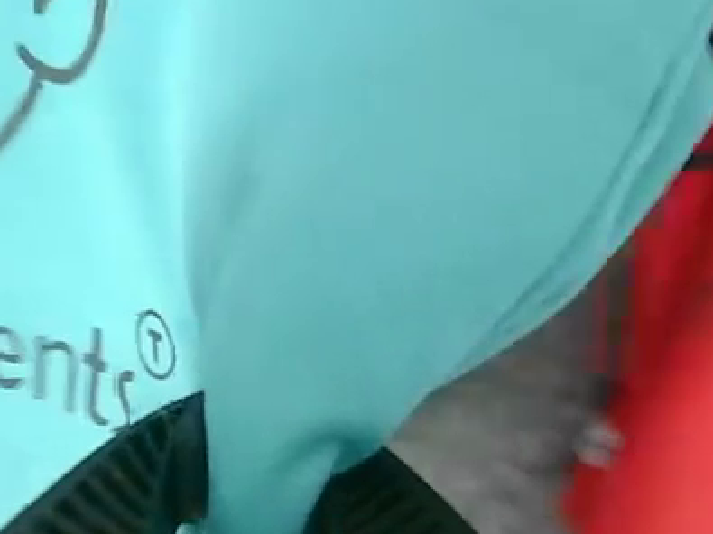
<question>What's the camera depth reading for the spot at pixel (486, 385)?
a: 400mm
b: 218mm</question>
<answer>b: 218mm</answer>
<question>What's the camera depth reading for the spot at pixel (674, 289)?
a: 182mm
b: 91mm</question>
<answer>a: 182mm</answer>
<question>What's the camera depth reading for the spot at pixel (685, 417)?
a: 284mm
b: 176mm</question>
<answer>b: 176mm</answer>
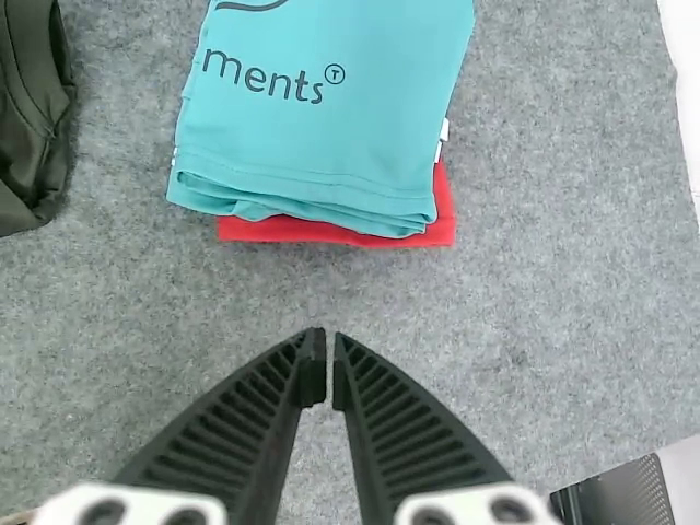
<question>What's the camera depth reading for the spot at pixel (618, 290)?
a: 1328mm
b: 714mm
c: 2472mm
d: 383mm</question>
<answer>d: 383mm</answer>
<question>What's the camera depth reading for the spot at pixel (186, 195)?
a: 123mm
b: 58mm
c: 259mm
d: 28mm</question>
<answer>c: 259mm</answer>
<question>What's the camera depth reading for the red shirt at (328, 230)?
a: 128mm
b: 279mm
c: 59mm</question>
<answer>b: 279mm</answer>
